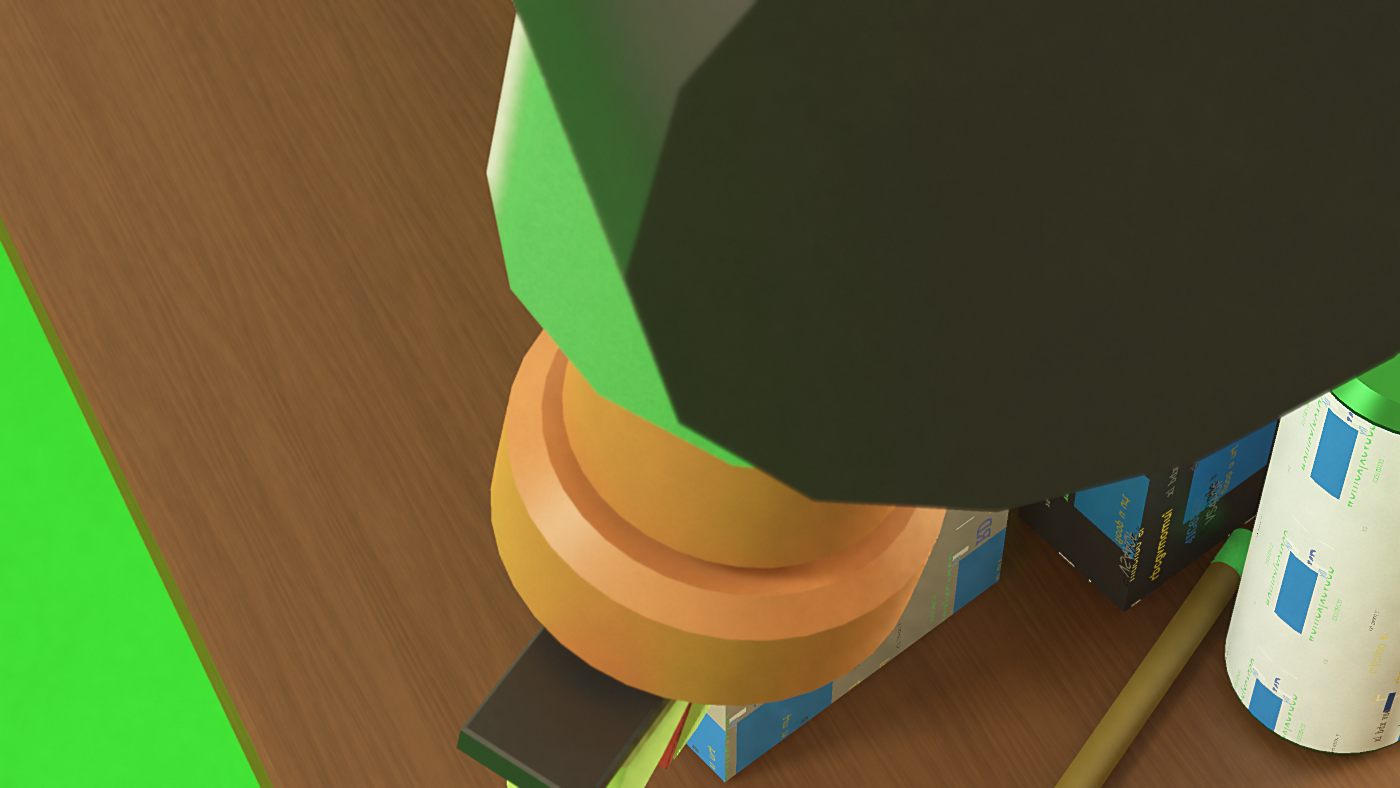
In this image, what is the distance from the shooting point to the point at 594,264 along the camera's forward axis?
318 mm

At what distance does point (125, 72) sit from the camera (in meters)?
0.871

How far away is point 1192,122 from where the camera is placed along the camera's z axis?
10.27 inches

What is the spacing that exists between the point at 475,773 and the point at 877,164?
485mm

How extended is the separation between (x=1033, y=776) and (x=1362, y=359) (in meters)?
0.431

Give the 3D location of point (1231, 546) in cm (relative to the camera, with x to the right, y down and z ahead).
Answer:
(13.6, 3.9, 75.1)

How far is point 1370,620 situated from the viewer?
2.205 feet

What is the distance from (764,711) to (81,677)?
845 millimetres

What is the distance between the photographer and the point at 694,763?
0.720 metres

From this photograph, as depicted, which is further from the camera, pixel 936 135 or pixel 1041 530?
pixel 1041 530

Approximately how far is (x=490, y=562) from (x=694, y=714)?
0.301m

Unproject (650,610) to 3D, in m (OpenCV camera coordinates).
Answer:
(-0.006, 0.028, 0.373)

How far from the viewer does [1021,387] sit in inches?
11.17

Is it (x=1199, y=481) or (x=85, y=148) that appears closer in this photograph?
(x=1199, y=481)

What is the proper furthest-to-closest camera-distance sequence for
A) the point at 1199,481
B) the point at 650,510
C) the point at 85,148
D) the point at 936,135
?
the point at 85,148
the point at 1199,481
the point at 650,510
the point at 936,135

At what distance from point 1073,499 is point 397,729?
179mm

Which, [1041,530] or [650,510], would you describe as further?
[1041,530]

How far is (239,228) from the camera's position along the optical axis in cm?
83.2

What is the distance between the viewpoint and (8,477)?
1.561 metres

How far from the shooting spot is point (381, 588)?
2.472 ft

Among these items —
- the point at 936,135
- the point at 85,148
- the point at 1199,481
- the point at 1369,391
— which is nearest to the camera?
the point at 936,135

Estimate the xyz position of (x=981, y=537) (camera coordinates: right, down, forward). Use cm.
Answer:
(7.0, 3.6, 72.9)

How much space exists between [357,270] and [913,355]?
1.838 feet
